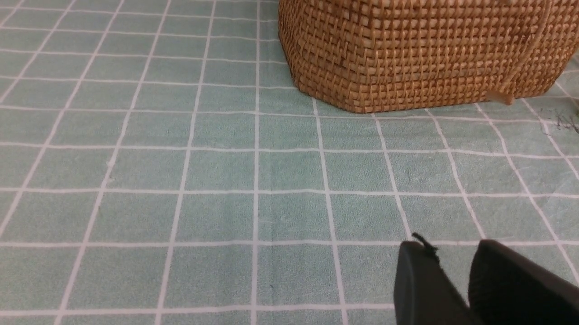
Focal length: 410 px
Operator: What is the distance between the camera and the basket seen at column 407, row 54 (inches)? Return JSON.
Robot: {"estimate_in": 11.8}
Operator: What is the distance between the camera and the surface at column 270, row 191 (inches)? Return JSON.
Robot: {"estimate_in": 10.5}
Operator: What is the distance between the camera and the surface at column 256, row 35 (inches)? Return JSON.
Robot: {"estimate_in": 16.1}
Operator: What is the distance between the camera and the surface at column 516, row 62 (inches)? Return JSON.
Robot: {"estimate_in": 12.9}
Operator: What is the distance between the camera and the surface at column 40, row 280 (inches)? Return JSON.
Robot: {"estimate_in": 8.3}
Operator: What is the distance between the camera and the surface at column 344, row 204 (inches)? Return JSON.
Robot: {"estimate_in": 10.4}
